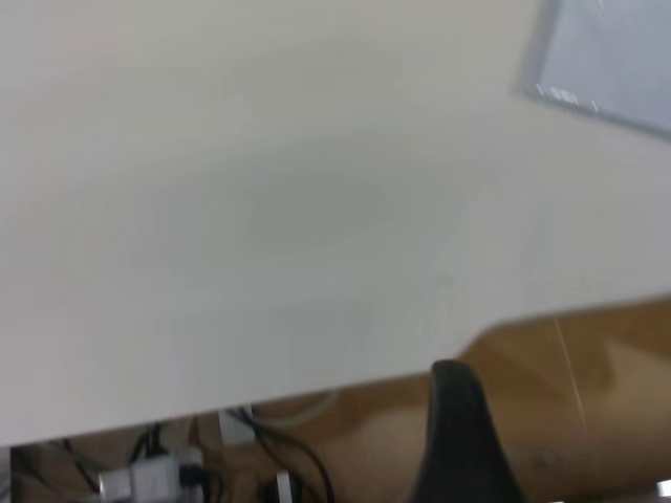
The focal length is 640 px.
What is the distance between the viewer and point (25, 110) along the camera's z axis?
1.598 feet

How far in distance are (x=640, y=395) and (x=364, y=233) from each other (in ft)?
3.215

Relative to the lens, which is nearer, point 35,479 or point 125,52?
point 125,52

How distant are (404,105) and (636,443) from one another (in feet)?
3.263

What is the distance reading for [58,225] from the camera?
465mm

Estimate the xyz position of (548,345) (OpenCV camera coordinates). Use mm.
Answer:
(398, 167, 1247)

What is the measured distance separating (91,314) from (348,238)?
0.186 metres

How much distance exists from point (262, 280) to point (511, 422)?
2.946ft

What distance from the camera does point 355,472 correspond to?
4.104 ft

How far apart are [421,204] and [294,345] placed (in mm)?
136

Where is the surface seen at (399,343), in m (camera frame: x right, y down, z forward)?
(0.039, 0.058, 0.440)

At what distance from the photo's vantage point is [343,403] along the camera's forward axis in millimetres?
1276

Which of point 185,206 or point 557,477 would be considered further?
point 557,477

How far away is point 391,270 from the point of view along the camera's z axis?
0.453 m

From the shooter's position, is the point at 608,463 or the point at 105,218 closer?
the point at 105,218

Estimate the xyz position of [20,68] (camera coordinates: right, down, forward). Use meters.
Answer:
(-0.246, -0.146, 0.495)

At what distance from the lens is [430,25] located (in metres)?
0.500

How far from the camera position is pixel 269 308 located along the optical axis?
0.447 meters

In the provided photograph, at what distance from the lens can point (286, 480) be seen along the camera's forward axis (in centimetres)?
124.3

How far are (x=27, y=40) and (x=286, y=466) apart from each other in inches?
37.61

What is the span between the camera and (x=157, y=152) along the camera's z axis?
47.7 cm
